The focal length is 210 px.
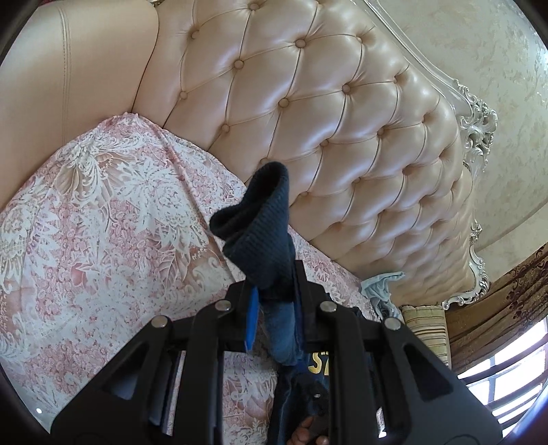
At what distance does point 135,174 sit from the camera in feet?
0.98

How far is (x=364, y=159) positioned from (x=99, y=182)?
1.815ft

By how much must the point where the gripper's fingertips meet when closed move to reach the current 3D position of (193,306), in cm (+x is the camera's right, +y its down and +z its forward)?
(-11.7, 9.0, 13.5)

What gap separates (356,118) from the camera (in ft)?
1.38

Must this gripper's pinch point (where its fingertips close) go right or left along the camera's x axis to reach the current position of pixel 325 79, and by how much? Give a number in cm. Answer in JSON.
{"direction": "right", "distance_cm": 10.5}

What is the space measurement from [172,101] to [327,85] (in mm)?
358

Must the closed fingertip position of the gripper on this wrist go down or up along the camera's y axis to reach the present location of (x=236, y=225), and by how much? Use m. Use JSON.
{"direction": "up", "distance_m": 0.031}

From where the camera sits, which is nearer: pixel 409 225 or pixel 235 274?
pixel 235 274

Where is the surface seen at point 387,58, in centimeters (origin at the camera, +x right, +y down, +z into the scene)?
(26.9, -38.6, 34.8)

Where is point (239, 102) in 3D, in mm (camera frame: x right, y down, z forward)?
(-80, -254, 409)

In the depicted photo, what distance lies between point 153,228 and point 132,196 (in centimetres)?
6.5

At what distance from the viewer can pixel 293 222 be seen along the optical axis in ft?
2.06

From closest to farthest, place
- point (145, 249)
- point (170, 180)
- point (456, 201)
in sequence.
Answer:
1. point (145, 249)
2. point (170, 180)
3. point (456, 201)

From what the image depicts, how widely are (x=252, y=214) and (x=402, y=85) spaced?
1.768ft

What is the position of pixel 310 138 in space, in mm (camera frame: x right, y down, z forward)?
(78, -181, 456)

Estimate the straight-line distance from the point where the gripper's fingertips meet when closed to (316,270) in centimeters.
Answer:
47.7

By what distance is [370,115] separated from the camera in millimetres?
413

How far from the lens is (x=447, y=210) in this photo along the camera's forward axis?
55.9cm

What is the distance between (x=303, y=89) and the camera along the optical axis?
387mm

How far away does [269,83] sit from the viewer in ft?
1.25

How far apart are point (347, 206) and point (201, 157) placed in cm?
40.7

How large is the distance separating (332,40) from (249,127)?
0.28 m

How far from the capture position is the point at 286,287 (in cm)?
10.4

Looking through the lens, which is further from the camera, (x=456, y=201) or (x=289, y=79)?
(x=456, y=201)

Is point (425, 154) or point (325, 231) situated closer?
point (425, 154)

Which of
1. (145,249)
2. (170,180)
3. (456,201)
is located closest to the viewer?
(145,249)

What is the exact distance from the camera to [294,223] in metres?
0.63
